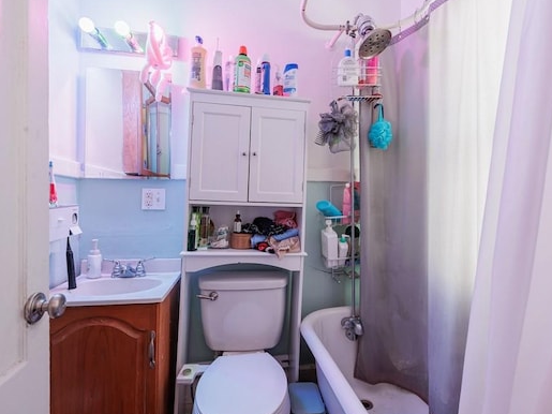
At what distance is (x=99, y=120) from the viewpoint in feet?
5.26

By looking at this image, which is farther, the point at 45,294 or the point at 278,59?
the point at 278,59

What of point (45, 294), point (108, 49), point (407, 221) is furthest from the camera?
point (108, 49)

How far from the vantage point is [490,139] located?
0.95 m

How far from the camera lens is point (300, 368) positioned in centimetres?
173

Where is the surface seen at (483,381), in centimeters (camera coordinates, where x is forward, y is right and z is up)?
(58, 45, -37)

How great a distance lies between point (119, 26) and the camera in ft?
5.07

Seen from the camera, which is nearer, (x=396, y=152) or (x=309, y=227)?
(x=396, y=152)

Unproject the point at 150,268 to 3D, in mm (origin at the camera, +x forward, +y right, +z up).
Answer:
(1648, -713, -352)

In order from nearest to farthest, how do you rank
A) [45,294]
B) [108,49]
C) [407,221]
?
1. [45,294]
2. [407,221]
3. [108,49]

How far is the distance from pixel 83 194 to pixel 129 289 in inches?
23.3

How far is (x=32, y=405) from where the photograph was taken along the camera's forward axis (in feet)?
1.99

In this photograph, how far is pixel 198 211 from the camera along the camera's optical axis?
157cm

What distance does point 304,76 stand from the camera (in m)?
1.77

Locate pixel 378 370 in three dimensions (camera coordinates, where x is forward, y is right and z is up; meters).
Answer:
(1.48, 0.56, -0.88)

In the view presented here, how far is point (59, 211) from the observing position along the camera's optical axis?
1.39 metres

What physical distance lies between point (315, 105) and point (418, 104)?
645 mm

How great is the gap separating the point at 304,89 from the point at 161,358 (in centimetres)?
168

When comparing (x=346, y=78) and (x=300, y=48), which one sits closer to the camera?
(x=346, y=78)

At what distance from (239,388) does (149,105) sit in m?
1.51

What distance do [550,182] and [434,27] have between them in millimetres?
1060

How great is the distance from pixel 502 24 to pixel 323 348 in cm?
139

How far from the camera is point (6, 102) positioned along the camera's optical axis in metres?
0.54
